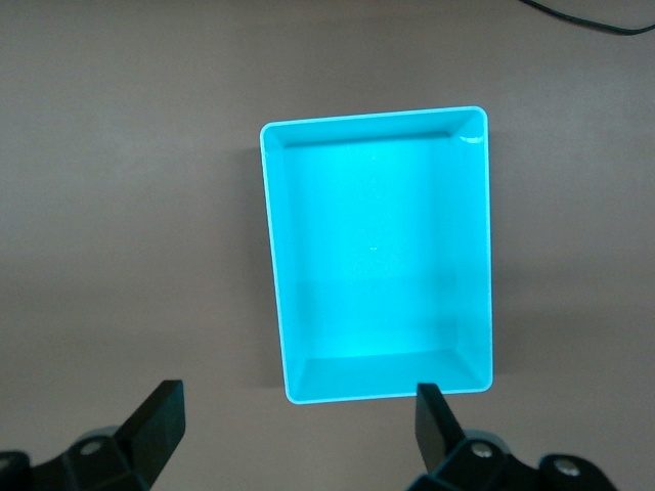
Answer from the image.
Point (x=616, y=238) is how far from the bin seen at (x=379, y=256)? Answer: About 28.9cm
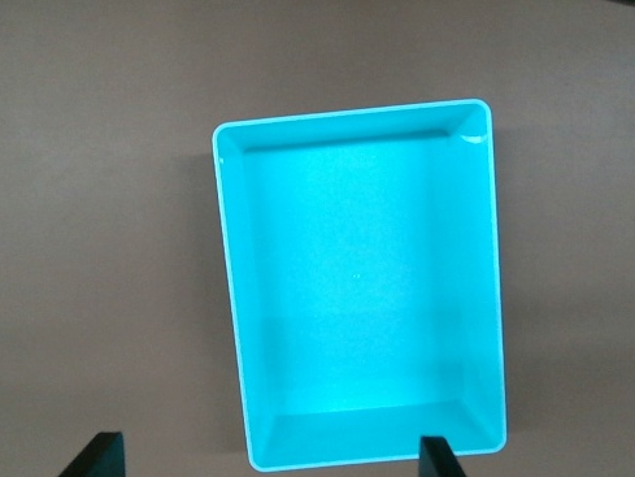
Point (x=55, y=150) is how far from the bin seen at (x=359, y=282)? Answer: About 32.2cm
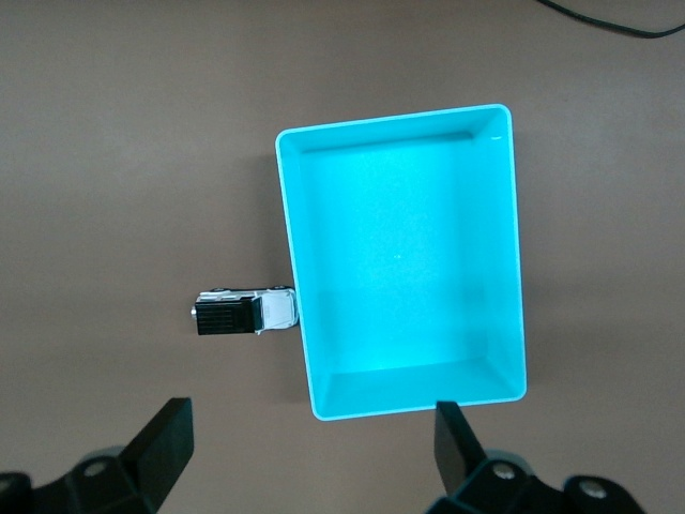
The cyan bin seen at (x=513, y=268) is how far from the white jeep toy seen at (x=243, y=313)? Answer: About 27.2cm
